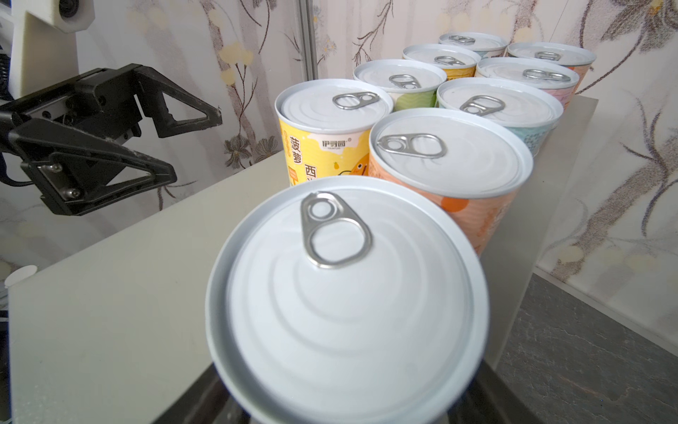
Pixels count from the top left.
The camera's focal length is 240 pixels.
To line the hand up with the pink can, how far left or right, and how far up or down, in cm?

right: 0.1; up: 3.9

